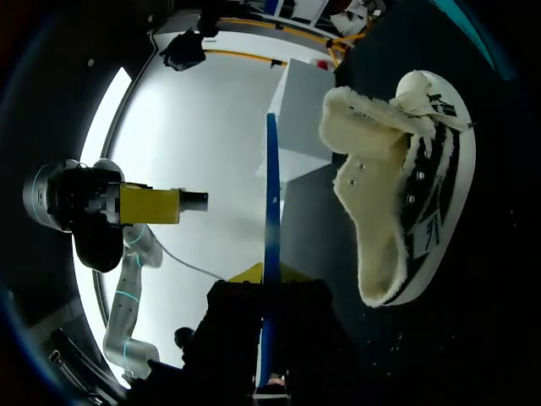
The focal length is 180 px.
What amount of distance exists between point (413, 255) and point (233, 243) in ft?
5.081

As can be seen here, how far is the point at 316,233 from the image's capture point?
1.336 feet

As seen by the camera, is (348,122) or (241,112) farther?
(241,112)

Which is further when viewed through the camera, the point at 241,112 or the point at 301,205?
the point at 241,112

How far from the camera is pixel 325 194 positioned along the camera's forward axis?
1.296 ft

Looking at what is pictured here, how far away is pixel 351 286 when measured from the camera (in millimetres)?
241

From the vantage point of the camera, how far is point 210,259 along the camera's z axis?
1.500 meters

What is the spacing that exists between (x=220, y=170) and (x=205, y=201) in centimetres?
141.7

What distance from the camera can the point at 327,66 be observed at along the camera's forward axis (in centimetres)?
166.7

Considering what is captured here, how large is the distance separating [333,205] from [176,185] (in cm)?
148.6

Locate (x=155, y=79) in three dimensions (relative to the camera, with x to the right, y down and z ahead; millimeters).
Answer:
(-1324, -1384, 1369)

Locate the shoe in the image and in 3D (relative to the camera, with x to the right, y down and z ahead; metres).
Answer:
[407,186], at (0.084, -0.009, 0.088)

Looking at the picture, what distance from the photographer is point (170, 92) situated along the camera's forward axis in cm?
141.2

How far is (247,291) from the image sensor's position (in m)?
0.078

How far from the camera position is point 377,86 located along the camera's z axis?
0.231m

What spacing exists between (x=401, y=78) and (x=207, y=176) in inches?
60.62

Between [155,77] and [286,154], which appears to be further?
[155,77]

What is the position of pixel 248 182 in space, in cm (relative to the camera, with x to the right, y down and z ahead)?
(-20.9, -16.6, 157.1)
